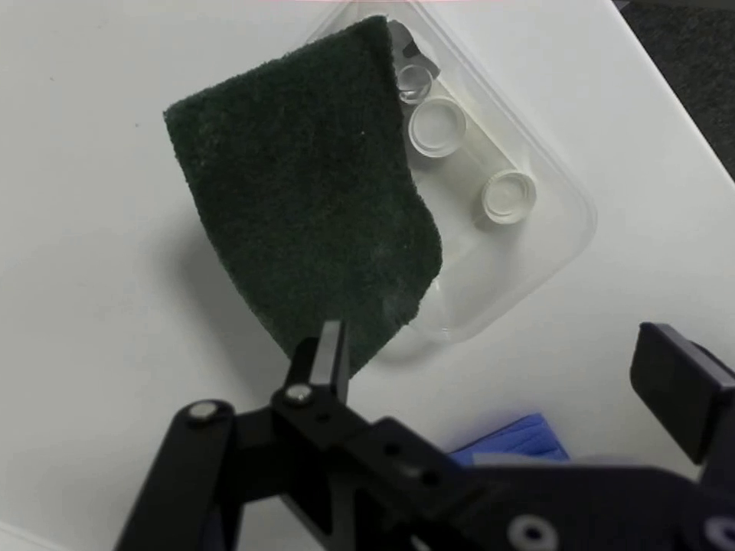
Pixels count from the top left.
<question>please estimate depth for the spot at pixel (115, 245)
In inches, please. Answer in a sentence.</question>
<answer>In this image, the depth of the spot at pixel (115, 245) is roughly 13.1 inches.</answer>
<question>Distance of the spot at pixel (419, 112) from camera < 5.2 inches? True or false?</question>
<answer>False.</answer>
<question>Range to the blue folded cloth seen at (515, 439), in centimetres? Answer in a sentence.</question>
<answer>The distance from the camera to the blue folded cloth seen at (515, 439) is 40.2 centimetres.</answer>
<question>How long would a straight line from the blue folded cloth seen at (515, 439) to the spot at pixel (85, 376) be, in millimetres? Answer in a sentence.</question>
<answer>The blue folded cloth seen at (515, 439) and the spot at pixel (85, 376) are 298 millimetres apart.</answer>
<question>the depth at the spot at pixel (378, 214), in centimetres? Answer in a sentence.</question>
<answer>Seen from the camera, the spot at pixel (378, 214) lies at a depth of 28.6 centimetres.</answer>
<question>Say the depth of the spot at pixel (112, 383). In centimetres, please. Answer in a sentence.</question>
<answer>The spot at pixel (112, 383) has a depth from the camera of 38.2 centimetres.</answer>
